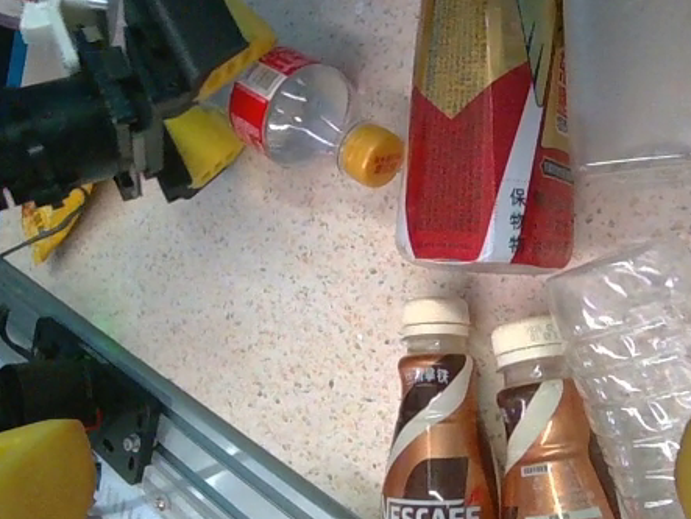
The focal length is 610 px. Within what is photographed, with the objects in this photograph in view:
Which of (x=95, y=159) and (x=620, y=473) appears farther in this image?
(x=95, y=159)

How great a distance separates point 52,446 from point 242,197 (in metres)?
0.338

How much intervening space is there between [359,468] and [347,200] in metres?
0.152

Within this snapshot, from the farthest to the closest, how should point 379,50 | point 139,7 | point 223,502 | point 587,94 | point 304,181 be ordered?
point 223,502 > point 304,181 > point 379,50 > point 139,7 > point 587,94

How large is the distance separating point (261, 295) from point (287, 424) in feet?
0.272

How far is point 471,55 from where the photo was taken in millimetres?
232

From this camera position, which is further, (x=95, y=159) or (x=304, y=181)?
(x=304, y=181)

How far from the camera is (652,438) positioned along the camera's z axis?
0.203 meters

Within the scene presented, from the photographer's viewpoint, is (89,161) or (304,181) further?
(304,181)

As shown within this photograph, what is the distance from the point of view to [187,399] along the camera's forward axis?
1.476 ft

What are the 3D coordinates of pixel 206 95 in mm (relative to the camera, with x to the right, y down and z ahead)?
(-67, -79, 292)

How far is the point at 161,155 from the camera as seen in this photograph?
320 millimetres

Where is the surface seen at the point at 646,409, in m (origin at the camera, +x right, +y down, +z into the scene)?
(0.101, 0.050, 0.202)

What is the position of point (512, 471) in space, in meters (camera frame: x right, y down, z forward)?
(0.067, 0.085, 0.245)

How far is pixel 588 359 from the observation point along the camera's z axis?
0.217 metres

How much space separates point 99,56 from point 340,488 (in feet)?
0.857

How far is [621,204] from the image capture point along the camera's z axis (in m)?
0.257

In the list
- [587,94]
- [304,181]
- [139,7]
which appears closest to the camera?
[587,94]

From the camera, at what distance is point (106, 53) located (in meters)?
0.273

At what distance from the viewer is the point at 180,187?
1.253 feet

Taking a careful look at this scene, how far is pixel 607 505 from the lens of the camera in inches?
8.89

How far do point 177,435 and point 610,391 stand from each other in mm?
337

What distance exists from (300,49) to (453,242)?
20.8cm
